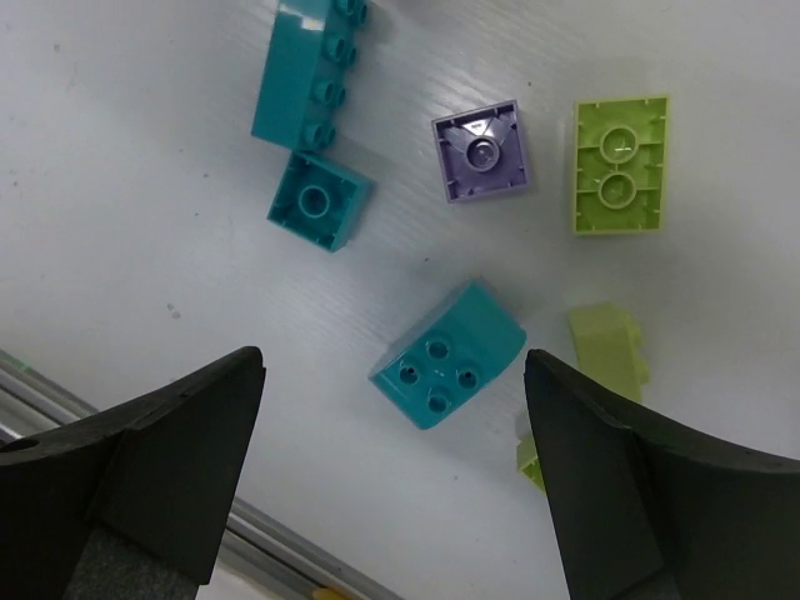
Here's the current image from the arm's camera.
Prompt: Reading the scene right to left like a line of text, which comes first, the lime brick near (x=621, y=164) or the long cyan brick near (x=303, y=69)? Return JSON.
Response: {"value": "the lime brick"}

Prompt: Which side should I shove the lime brick near (x=621, y=164) from, left or right, so it slides out of the frame across the closer side edge? Return JSON.
Response: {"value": "left"}

Prompt: Suppose the curved cyan brick near (x=449, y=356) slid a tiny bit right within the picture. Would its on-screen distance from the small cyan brick near (x=321, y=201) grow? Return JSON.
Response: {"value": "yes"}

Prompt: Which side of the curved cyan brick near (x=449, y=356), right or left in the camera view, faces away from the small cyan brick near (x=321, y=201)? Return JSON.
Response: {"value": "right"}

